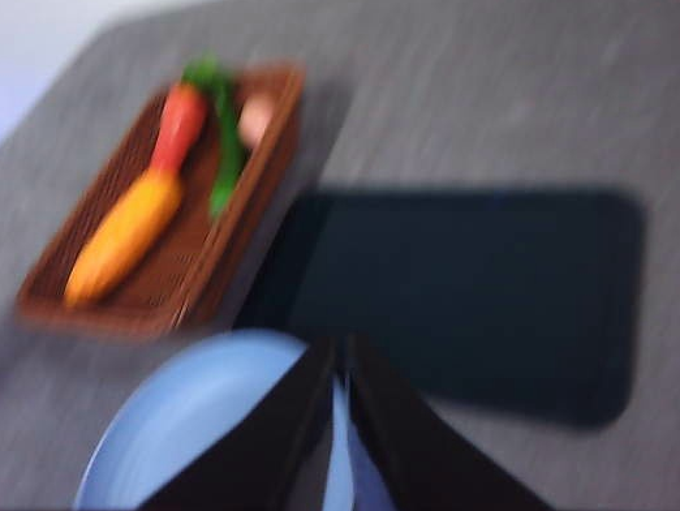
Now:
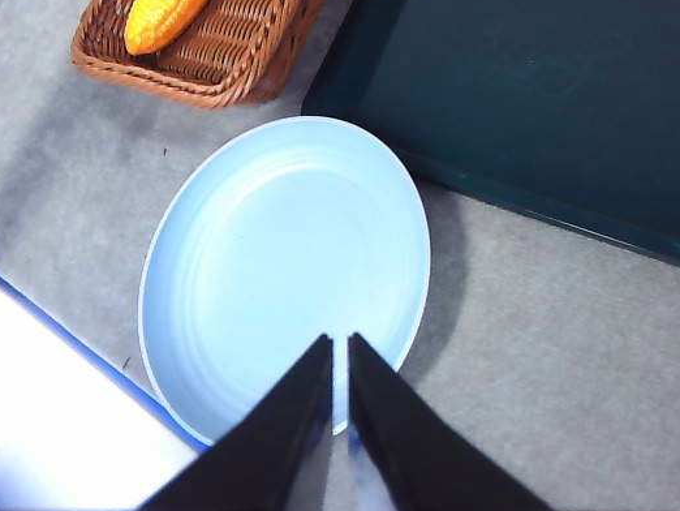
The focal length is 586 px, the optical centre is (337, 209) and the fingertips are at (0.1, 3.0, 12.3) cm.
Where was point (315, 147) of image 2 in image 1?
[248, 359]
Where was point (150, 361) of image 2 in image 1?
out of view
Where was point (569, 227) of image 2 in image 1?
[471, 406]
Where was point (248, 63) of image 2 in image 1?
[182, 296]
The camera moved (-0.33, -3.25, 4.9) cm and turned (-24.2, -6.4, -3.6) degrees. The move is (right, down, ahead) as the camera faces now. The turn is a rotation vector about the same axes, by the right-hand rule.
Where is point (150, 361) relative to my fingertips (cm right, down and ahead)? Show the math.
Same point in image 1: out of view, so can't triangulate
Depth ≈ 35.4 cm
Right of the camera = (x - centre x) · depth / focal length = (150 - 337) · 35.4 / 586 = -11.3 cm
Down from the camera = (y - centre y) · depth / focal length = (361 - 209) · 35.4 / 586 = 9.2 cm
Offset = (right, down, depth) - fingertips = (-11.3, 9.2, 35.4) - (0.1, 3.0, 12.3) = (-11.4, 6.2, 23.1) cm
Between the fingers? no
